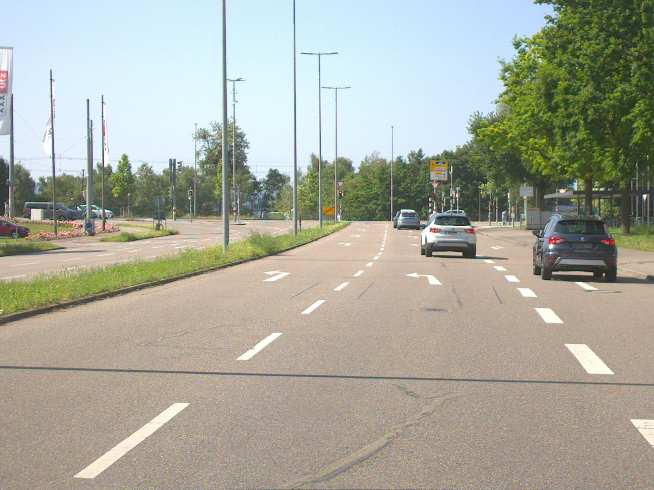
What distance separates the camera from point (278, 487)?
7.86m

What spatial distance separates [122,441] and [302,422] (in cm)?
151

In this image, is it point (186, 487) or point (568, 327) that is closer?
point (186, 487)

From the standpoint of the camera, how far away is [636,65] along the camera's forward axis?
61.2m

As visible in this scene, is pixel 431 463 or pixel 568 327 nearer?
pixel 431 463

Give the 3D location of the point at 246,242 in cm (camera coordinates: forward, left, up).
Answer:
(4418, 253, 8)

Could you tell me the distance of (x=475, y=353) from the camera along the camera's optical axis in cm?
1507

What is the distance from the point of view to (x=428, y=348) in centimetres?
1551

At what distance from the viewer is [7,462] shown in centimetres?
839

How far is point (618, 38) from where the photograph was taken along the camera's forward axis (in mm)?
51645

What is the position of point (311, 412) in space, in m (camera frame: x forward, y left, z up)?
(10.65, 0.12, -1.26)

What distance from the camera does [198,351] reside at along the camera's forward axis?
48.2 ft

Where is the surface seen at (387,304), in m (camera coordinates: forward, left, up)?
(21.95, -0.95, -0.93)

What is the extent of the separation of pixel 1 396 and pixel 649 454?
5128 mm

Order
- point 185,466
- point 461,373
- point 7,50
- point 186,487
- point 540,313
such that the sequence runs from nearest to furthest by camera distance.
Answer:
point 186,487 → point 185,466 → point 461,373 → point 540,313 → point 7,50

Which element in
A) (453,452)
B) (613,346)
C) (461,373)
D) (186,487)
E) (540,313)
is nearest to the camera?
(186,487)

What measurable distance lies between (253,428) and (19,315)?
8877mm

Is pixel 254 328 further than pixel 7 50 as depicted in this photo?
No

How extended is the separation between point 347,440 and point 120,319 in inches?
359

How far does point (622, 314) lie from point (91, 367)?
1043cm

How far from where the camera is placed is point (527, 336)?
1723cm

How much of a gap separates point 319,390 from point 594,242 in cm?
2064

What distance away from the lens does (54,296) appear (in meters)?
20.2
